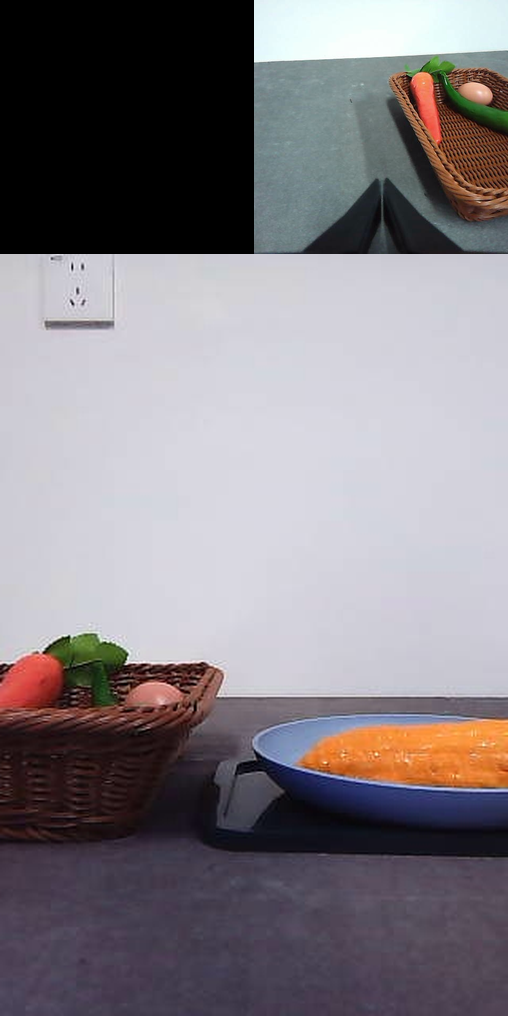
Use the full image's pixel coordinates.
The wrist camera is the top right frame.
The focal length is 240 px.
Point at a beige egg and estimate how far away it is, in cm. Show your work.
Position in the image: (474, 92)
Edges: (460, 85), (492, 98)
Size in the image = √((492 − 460)² + (98 − 85)²) = 35 px
Physical size ≈ 5.7 cm
Depth = focal length × physical size / size in the image = 240 × 5.7 / 35 = 39.1 cm
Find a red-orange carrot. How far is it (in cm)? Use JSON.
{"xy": [427, 103], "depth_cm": 35.9}
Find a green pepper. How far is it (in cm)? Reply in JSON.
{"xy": [479, 111], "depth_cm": 36.9}
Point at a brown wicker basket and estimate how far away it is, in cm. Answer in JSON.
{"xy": [489, 196], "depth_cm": 19.2}
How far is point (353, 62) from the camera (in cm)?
69.9
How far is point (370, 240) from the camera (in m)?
0.090
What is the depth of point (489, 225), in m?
0.243
